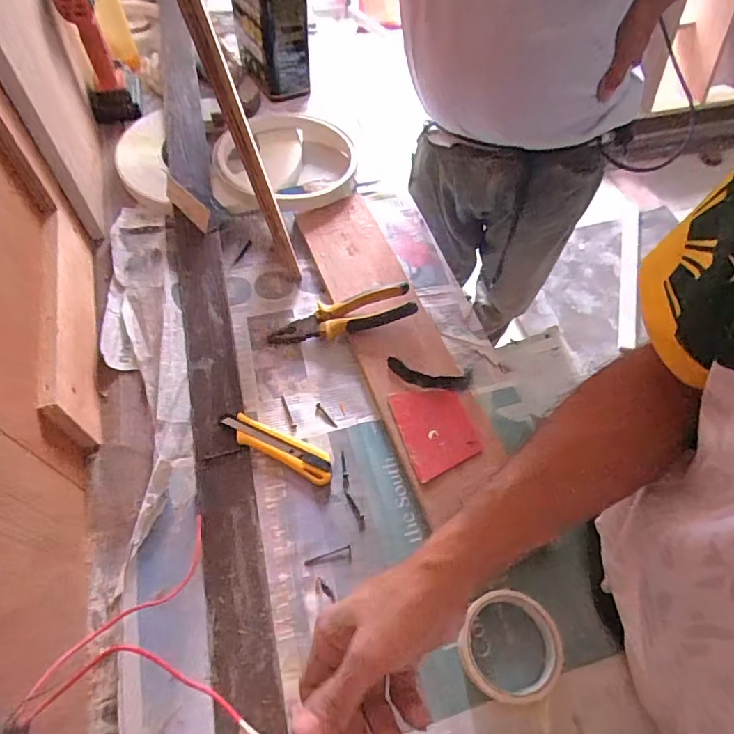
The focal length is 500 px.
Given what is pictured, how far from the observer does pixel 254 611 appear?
47.7 centimetres

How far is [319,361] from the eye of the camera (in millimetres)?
626

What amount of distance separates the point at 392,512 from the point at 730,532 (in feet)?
1.088

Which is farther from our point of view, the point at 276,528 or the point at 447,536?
the point at 276,528

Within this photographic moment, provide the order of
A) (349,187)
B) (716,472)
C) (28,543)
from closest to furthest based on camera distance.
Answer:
(716,472), (28,543), (349,187)

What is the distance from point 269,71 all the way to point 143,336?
0.585 meters

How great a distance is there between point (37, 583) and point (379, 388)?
0.378 meters

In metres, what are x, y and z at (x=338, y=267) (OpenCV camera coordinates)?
(-0.039, -0.140, 0.692)

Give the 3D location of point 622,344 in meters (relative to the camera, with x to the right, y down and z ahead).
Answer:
(0.796, -0.070, 1.540)

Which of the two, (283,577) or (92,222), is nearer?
(283,577)

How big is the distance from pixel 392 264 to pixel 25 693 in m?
0.595

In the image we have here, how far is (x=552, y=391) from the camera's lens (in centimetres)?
96.9

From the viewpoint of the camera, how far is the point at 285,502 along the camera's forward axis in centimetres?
53.4

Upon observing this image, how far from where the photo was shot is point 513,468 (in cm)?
36.5

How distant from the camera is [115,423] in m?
0.572

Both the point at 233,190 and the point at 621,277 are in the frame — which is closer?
the point at 233,190

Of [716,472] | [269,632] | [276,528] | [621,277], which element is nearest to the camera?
[716,472]

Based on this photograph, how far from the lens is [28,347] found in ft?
1.563

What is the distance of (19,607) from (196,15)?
0.464 meters

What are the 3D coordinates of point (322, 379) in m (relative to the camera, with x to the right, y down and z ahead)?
(-0.055, 0.016, 0.611)

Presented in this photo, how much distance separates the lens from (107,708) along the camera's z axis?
43.2cm

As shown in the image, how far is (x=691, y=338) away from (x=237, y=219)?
614 millimetres

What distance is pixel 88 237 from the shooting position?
680mm
